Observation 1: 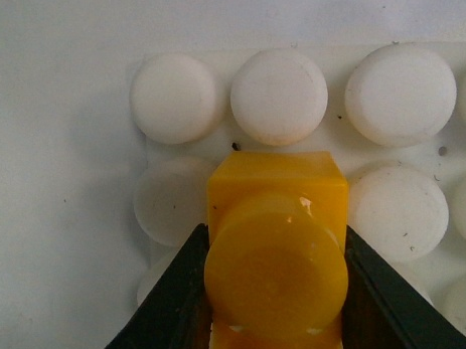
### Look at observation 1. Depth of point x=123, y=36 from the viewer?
12.9 cm

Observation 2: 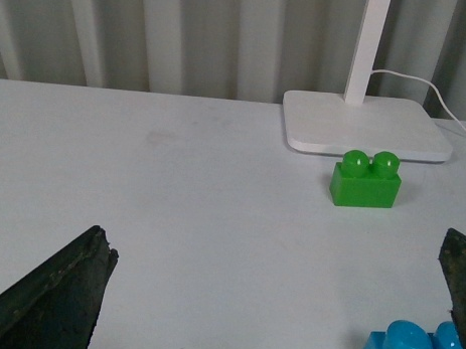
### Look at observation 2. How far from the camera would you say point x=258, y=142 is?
55.9 cm

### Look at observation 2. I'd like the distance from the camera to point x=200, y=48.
67.7 cm

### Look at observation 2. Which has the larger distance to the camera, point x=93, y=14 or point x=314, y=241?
point x=93, y=14

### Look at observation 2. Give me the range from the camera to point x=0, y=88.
66.5 cm

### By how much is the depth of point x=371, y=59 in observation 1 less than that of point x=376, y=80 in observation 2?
58.1 cm

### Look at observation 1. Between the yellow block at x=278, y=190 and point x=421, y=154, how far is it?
5.1 cm

